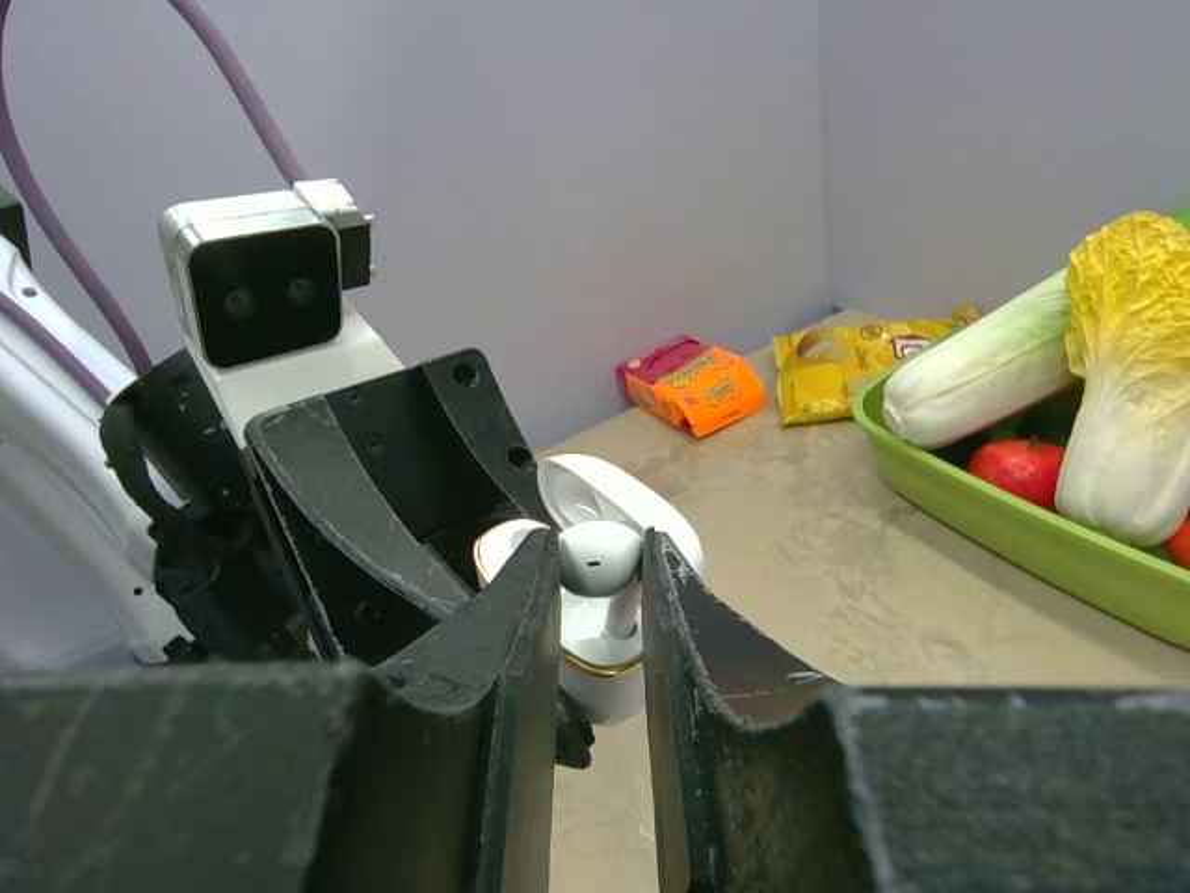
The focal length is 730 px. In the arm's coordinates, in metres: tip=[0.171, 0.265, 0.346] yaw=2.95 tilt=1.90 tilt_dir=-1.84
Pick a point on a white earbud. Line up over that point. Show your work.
White earbud: at (601, 553)
Where the gripper would land: (617, 595)
Offset right in the image ≈ 0.001 m
Offset up in the image ≈ -0.004 m
Image right, in the arm's axes = (cos(yaw), sin(yaw)) = (cos(2.95), sin(2.95)) = (-0.982, 0.190)
Image up, in the arm's axes = (-sin(yaw), cos(yaw)) = (-0.190, -0.982)
Move = offset right × image right + offset up × image up = 0.001 × (-0.982, 0.190) + (-0.004) × (-0.190, -0.982) = (0.000, 0.004) m
New position = tip + move = (0.171, 0.265) + (0.000, 0.004) = (0.171, 0.269) m
Length of the move = √(0.000² + 0.004²) = 0.004 m
Lined up to begin with (within 0.02 m)? 0.004 < 0.02, so yes
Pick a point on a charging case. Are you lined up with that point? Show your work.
Charging case: at (584, 488)
Where the gripper would land: (617, 595)
Offset right in the image ≈ -0.005 m
Offset up in the image ≈ 0.026 m
Image right, in the arm's axes = (cos(yaw), sin(yaw)) = (cos(2.95), sin(2.95)) = (-0.982, 0.190)
Image up, in the arm's axes = (-sin(yaw), cos(yaw)) = (-0.190, -0.982)
Move = offset right × image right + offset up × image up = -0.005 × (-0.982, 0.190) + 0.026 × (-0.190, -0.982) = (0.000, -0.026) m
New position = tip + move = (0.171, 0.265) + (0.000, -0.026) = (0.171, 0.239) m
Length of the move = √(0.000² + (-0.026)²) = 0.026 m
Lined up (within 0.02 m)? 0.026 ≥ 0.02, so no
